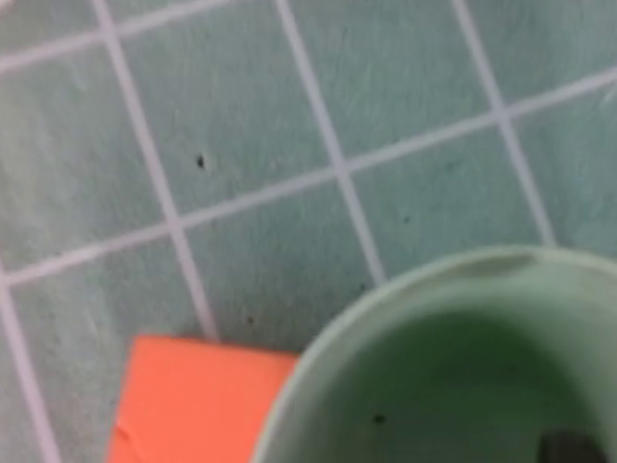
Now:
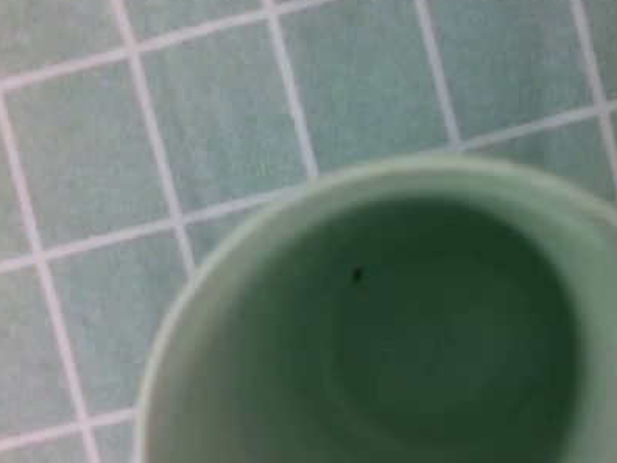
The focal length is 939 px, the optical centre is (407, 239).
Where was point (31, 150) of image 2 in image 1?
out of view
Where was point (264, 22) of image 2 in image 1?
out of view
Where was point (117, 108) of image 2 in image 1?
out of view
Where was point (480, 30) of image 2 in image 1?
out of view
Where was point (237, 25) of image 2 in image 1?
out of view
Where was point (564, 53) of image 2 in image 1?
out of view
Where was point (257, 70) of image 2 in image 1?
out of view
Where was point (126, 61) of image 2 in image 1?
out of view
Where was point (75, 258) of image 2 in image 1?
out of view
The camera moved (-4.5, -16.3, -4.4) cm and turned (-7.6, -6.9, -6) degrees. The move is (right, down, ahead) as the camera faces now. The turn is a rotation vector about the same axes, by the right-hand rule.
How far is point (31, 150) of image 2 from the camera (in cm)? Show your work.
Same point in image 1: out of view, so can't triangulate
Depth by eye: about 27.6 cm
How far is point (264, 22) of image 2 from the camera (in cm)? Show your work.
Same point in image 1: out of view, so can't triangulate
Depth by eye: about 27.1 cm
